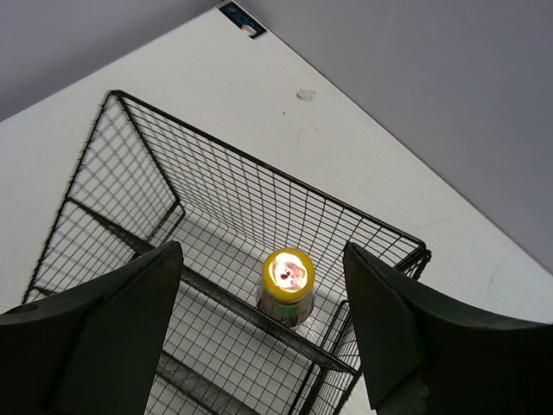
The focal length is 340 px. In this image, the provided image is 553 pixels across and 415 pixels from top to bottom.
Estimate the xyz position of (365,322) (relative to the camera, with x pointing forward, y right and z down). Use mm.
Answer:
(114, 30, 37)

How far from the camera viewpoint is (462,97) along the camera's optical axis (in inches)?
15.29

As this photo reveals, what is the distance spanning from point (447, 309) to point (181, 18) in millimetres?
728

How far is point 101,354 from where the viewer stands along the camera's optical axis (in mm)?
82

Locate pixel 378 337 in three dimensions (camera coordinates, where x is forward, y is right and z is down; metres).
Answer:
(0.100, 0.030, 0.037)

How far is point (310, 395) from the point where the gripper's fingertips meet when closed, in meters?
0.280

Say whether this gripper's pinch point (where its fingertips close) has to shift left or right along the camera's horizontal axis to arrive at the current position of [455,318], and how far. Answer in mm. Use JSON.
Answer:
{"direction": "right", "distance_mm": 43}

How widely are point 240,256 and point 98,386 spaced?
360 millimetres

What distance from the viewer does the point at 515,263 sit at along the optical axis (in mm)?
443

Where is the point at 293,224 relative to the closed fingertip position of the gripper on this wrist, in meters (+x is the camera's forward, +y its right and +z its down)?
(0.311, 0.029, -0.001)

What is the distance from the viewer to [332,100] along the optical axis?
1.794 ft

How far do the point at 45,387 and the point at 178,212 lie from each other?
16.25 inches

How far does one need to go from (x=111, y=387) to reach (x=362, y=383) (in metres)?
0.363

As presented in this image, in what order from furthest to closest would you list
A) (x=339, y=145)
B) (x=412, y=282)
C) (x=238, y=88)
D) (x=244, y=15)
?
(x=244, y=15)
(x=238, y=88)
(x=339, y=145)
(x=412, y=282)

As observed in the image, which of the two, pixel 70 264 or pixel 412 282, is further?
pixel 70 264

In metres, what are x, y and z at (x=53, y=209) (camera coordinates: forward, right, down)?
(0.465, -0.311, -0.004)

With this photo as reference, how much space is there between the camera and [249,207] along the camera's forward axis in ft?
1.533

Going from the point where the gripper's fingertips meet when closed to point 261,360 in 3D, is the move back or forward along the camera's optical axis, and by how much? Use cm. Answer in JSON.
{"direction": "forward", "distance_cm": 24.3}

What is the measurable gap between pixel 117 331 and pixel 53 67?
2.069ft

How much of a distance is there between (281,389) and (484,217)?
0.355 meters

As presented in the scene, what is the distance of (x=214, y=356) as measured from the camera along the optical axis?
0.393m

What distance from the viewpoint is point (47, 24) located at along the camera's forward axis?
50.7 centimetres

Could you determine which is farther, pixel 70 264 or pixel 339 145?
pixel 339 145

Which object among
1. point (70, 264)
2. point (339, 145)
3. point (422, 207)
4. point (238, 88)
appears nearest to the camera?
point (70, 264)

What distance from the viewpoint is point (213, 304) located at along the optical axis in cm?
41.7

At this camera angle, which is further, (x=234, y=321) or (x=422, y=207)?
(x=422, y=207)

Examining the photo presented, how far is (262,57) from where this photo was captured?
0.582 m
